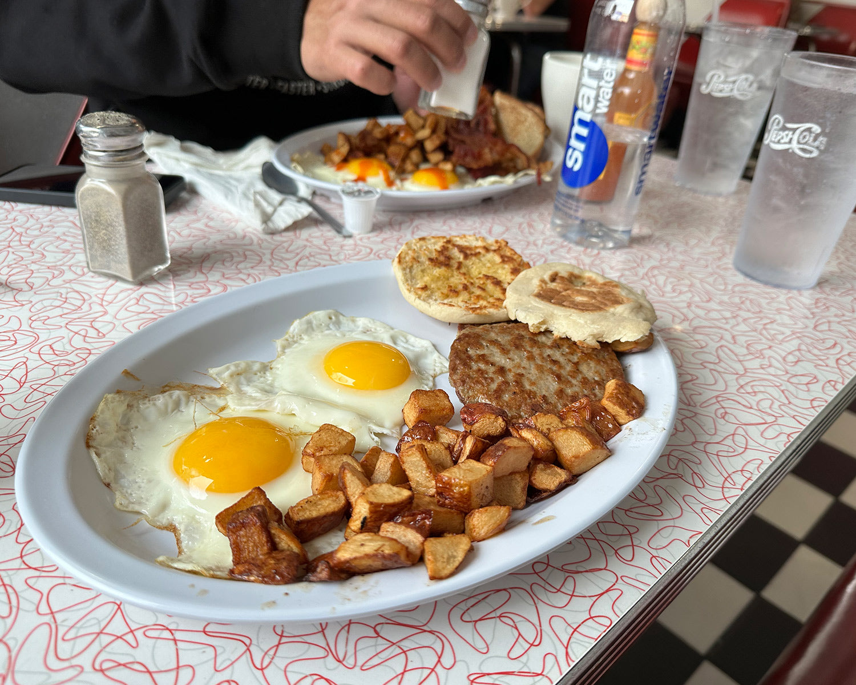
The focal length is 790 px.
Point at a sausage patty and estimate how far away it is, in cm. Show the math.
Location: (527, 369)
Edge pixels: (448, 362), (623, 376)
Size in pixels = √((623 − 448)² + (376 − 362)²) = 176 px
Actual size ≈ 9.8 cm
Depth = focal length × actual size / size in pixels = 790 × 9.8 / 176 = 44.0 cm
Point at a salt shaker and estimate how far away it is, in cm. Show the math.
Location: (120, 200)
Edge pixels: (104, 113), (133, 282)
Size in pixels = √((133 − 104)² + (282 − 113)²) = 171 px
Actual size ≈ 10.5 cm
Depth = focal length × actual size / size in pixels = 790 × 10.5 / 171 = 48.5 cm
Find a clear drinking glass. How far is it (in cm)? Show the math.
Location: (727, 104)
Edge pixels: (698, 191), (755, 27)
Size in pixels = √((755 − 698)² + (191 − 27)²) = 174 px
Actual size ≈ 14.3 cm
Depth = focal length × actual size / size in pixels = 790 × 14.3 / 174 = 64.9 cm
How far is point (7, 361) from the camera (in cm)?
42.9
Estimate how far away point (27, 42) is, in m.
0.630
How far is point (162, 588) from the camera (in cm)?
31.1
